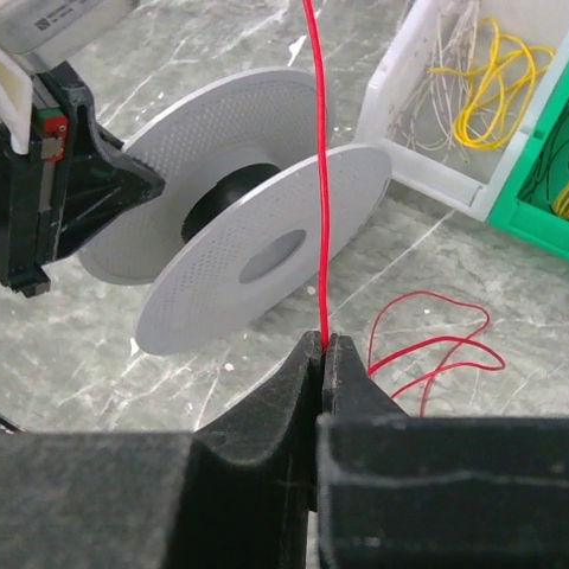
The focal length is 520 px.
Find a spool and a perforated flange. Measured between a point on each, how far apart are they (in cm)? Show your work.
Spool: at (219, 242), depth ≈ 27.0 cm
Perforated flange: at (241, 125), depth ≈ 29.7 cm
Offset across the image ≈ 7.0 cm
Depth offset = 29.7 − 27.0 = 2.7 cm
Straight-line distance = √(offset across the image² + depth offset²) = √(7.0² + 2.7²) = 7.5 cm
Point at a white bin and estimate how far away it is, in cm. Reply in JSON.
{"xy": [474, 186], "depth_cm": 38.9}
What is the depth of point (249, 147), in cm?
31.3
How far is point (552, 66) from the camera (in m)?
0.363
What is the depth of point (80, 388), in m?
0.450
